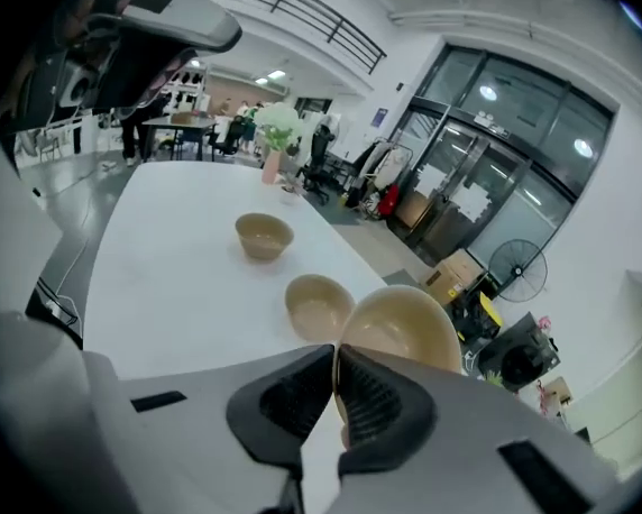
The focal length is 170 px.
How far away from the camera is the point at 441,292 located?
82.33 inches

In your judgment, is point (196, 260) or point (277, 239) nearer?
point (196, 260)

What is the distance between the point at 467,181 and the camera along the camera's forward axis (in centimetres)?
234.5

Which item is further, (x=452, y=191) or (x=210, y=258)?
(x=452, y=191)

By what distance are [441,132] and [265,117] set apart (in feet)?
13.06

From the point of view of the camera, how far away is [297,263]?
15.09 inches

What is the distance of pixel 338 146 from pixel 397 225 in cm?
292.4

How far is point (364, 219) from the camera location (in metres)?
3.59

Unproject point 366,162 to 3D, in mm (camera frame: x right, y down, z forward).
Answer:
(960, -2088, 3388)

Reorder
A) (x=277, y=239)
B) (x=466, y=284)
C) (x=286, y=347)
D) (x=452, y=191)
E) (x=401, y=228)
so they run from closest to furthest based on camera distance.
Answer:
(x=286, y=347), (x=277, y=239), (x=466, y=284), (x=452, y=191), (x=401, y=228)

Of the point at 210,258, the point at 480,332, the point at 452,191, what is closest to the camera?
the point at 210,258

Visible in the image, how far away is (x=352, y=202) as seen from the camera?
3.73 metres

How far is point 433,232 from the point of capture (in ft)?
9.79

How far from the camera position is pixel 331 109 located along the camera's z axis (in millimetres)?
4622

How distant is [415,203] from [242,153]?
498.7 centimetres

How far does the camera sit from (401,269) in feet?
8.20

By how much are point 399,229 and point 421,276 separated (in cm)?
140.8

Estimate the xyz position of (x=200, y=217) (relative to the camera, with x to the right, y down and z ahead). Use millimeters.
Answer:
(-295, -98, 372)

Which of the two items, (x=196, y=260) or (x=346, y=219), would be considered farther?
(x=346, y=219)

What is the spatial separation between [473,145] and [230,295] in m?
4.09

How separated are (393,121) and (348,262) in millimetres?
4512

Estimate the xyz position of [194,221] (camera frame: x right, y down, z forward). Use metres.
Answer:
(-0.296, -0.083, 0.354)

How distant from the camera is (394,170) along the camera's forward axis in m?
3.14
